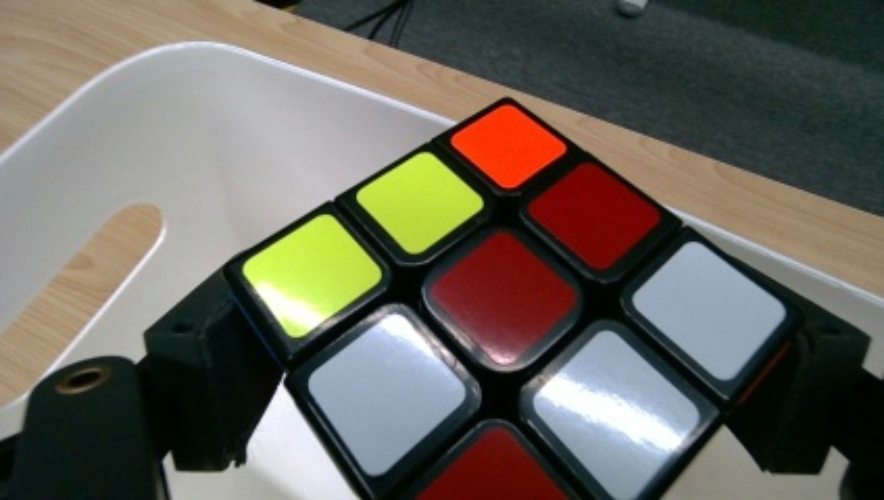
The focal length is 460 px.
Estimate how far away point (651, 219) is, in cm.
7.6
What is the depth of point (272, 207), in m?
0.212
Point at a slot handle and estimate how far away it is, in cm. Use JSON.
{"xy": [78, 271], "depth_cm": 27.6}
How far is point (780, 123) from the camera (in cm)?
111.2
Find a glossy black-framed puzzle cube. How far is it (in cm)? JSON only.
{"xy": [511, 301], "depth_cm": 6.9}
